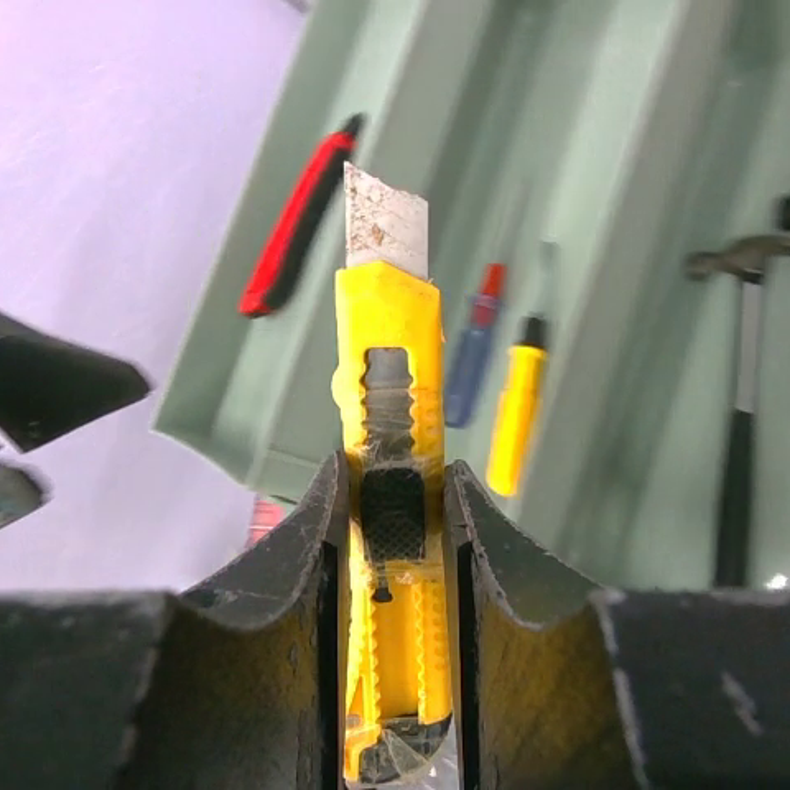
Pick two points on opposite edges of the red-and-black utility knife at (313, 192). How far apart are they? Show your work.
Actual size ≈ 15.3 cm
Edge pixels: (256, 317), (348, 118)
Size in pixels = √((348 - 256)² + (317 - 118)²) = 219 px
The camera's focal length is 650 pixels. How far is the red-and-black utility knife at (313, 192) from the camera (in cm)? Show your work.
Depth = focal length · actual size / size in pixels = 650 · 15.3 / 219 = 45.4 cm
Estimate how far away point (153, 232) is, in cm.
71.9
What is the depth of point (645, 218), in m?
0.35
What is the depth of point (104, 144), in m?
0.67
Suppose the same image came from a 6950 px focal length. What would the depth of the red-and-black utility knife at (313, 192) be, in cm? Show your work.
Depth = focal length · actual size / size in pixels = 6950 · 15.3 / 219 = 485.5 cm
